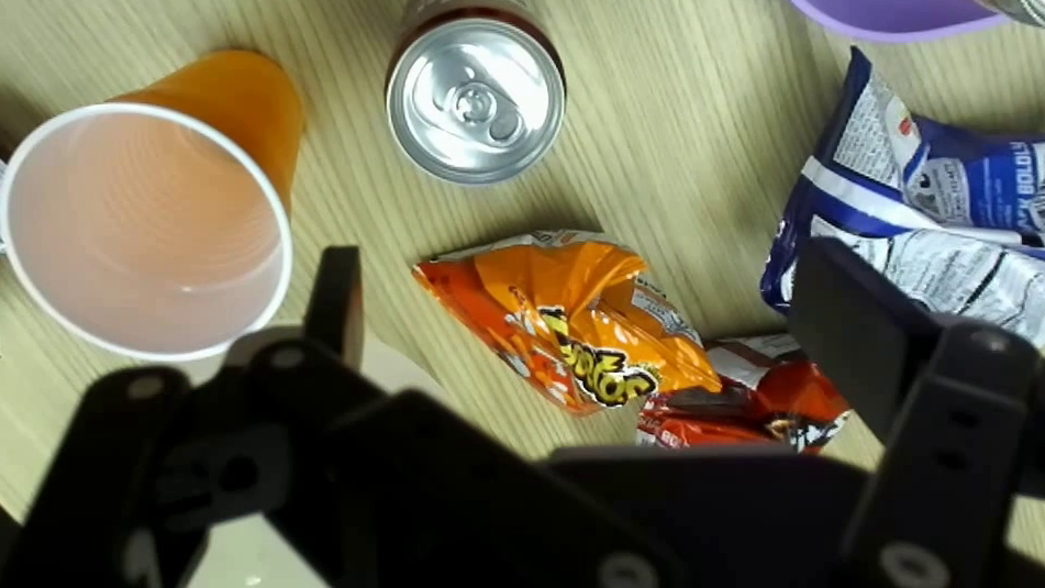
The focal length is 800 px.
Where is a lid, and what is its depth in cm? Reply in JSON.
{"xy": [476, 95], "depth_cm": 24.2}
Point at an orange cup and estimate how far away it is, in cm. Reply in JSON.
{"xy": [148, 177], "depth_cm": 31.7}
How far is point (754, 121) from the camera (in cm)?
35.1
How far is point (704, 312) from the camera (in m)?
0.39
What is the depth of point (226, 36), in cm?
34.6
